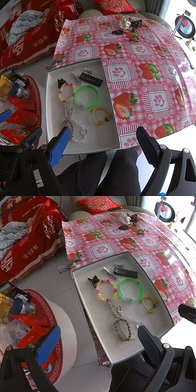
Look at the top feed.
- Determine whether the spot at pixel (100, 28) or the tray at (105, 135) is closer to the camera.
- The tray at (105, 135).
- Checking: how far is the spot at pixel (66, 50) from my camera right now? No need to be exact. Write numbers in words.
- Thirty-nine centimetres.
- What's the range from the camera to the spot at pixel (159, 81)? No need to be exact. Write numbers in words.
- Twenty-nine centimetres.
